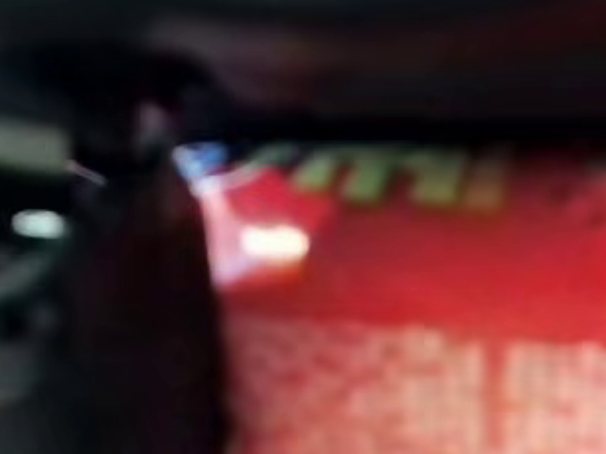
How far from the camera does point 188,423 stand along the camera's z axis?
71 millimetres

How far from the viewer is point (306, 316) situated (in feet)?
0.233

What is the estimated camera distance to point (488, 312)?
6.5 centimetres

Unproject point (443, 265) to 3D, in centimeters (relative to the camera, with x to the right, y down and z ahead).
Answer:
(1.6, 0.4, 6.8)

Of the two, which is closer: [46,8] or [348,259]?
[46,8]

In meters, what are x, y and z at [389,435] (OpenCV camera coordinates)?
(0.011, 0.026, 0.072)

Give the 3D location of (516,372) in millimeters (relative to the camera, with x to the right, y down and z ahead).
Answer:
(24, 17, 64)

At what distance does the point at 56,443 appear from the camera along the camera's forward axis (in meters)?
0.062

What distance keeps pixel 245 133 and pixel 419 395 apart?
3.7 centimetres

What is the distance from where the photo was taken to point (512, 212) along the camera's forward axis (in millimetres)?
68

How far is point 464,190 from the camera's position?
71mm

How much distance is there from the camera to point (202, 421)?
73 mm

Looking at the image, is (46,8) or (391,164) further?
(391,164)

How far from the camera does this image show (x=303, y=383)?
7.4cm

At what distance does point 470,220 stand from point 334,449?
0.112 ft

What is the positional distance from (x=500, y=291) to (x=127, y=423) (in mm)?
42

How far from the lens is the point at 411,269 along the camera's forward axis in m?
0.069

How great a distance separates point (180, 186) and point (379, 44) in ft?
0.089
